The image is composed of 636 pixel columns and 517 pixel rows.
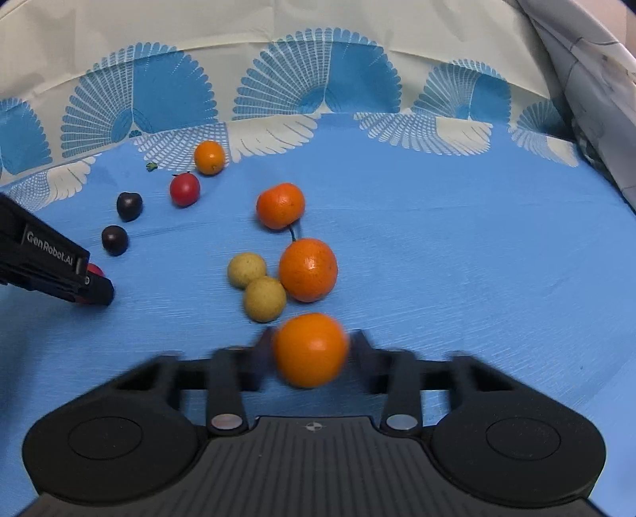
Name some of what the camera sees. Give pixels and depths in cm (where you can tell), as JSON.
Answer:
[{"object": "tomato", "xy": [95, 271]}, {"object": "orange", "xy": [310, 348], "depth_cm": 13.0}]

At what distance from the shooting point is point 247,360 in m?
0.09

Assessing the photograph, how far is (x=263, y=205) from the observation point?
0.22 meters

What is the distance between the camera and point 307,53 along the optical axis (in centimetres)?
35.8

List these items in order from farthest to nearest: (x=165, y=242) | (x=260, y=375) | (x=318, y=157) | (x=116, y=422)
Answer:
(x=318, y=157), (x=165, y=242), (x=260, y=375), (x=116, y=422)

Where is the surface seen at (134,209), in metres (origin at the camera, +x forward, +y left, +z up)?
(0.238, 0.168, 0.052)

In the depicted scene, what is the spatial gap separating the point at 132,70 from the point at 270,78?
214mm

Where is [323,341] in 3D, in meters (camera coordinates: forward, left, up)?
(0.130, -0.004, -0.033)

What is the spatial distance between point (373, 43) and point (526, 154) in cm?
31.0

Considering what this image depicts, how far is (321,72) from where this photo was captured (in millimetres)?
379

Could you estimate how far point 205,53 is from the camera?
0.33 meters

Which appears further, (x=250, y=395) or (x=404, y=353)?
(x=250, y=395)

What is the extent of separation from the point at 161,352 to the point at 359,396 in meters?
0.12

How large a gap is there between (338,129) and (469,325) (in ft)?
1.01

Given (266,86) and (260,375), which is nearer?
(260,375)

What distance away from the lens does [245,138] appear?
34.4 centimetres

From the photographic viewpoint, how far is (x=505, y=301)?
181 mm

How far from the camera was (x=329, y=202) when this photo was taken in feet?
0.84
